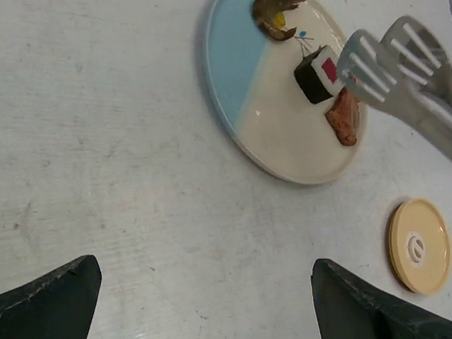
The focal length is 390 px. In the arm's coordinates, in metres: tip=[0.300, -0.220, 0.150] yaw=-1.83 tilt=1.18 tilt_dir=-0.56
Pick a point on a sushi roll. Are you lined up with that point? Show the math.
Sushi roll: at (316, 73)
Where the gripper would land if lowered straight down: (94, 280)
Offset right in the picture ≈ 0.181 m
Offset up in the picture ≈ 0.195 m
Picture right, in the arm's axes = (cos(yaw), sin(yaw)) = (cos(-1.83), sin(-1.83)) = (-0.256, -0.967)
Picture up, in the arm's axes = (-sin(yaw), cos(yaw)) = (0.967, -0.256)
Move = offset right × picture right + offset up × picture up = 0.181 × (-0.256, -0.967) + 0.195 × (0.967, -0.256) = (0.142, -0.225) m
New position = tip + move = (0.300, -0.220) + (0.142, -0.225) = (0.442, -0.445) m
Length of the move = √(0.142² + (-0.225)²) = 0.266 m
Lined up (within 0.02 m)? 0.266 ≥ 0.02, so no
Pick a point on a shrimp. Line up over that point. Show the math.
Shrimp: at (280, 5)
Where the gripper would land if lowered straight down: (94, 280)
Offset right in the picture ≈ 0.152 m
Offset up in the picture ≈ 0.265 m
Picture right, in the arm's axes = (cos(yaw), sin(yaw)) = (cos(-1.83), sin(-1.83)) = (-0.256, -0.967)
Picture up, in the arm's axes = (-sin(yaw), cos(yaw)) = (0.967, -0.256)
Move = offset right × picture right + offset up × picture up = 0.152 × (-0.256, -0.967) + 0.265 × (0.967, -0.256) = (0.217, -0.215) m
New position = tip + move = (0.300, -0.220) + (0.217, -0.215) = (0.517, -0.435) m
Length of the move = √(0.217² + (-0.215)²) = 0.305 m
Lined up to begin with (within 0.02 m)? 0.305 ≥ 0.02, so no
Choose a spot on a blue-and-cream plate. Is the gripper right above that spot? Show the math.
Blue-and-cream plate: at (235, 70)
Where the gripper would land if lowered straight down: (94, 280)
Offset right in the picture ≈ 0.107 m
Offset up in the picture ≈ 0.185 m
Picture right, in the arm's axes = (cos(yaw), sin(yaw)) = (cos(-1.83), sin(-1.83)) = (-0.256, -0.967)
Picture up, in the arm's axes = (-sin(yaw), cos(yaw)) = (0.967, -0.256)
Move = offset right × picture right + offset up × picture up = 0.107 × (-0.256, -0.967) + 0.185 × (0.967, -0.256) = (0.152, -0.151) m
New position = tip + move = (0.300, -0.220) + (0.152, -0.151) = (0.452, -0.371) m
Length of the move = √(0.152² + (-0.151)²) = 0.214 m
Lined up (within 0.02 m)? 0.214 ≥ 0.02, so no
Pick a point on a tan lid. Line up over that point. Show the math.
Tan lid: at (419, 247)
Where the gripper would land if lowered straight down: (94, 280)
Offset right in the picture ≈ 0.372 m
Offset up in the picture ≈ 0.048 m
Picture right, in the arm's axes = (cos(yaw), sin(yaw)) = (cos(-1.83), sin(-1.83)) = (-0.256, -0.967)
Picture up, in the arm's axes = (-sin(yaw), cos(yaw)) = (0.967, -0.256)
Move = offset right × picture right + offset up × picture up = 0.372 × (-0.256, -0.967) + 0.048 × (0.967, -0.256) = (-0.049, -0.372) m
New position = tip + move = (0.300, -0.220) + (-0.049, -0.372) = (0.251, -0.592) m
Length of the move = √((-0.049)² + (-0.372)²) = 0.375 m
Lined up to begin with (within 0.02 m)? 0.375 ≥ 0.02, so no
